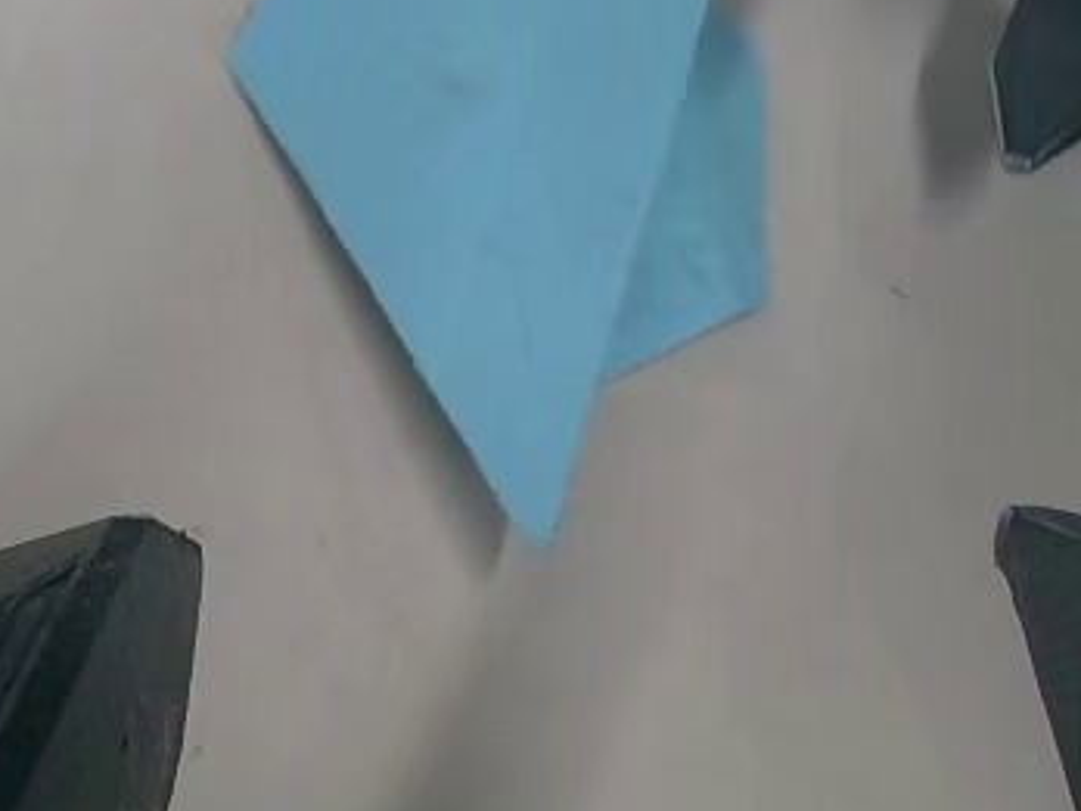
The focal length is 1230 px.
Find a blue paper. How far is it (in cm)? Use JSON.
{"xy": [464, 60], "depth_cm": 21.8}
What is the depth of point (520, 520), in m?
0.180
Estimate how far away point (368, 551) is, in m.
0.181
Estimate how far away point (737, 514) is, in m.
0.207
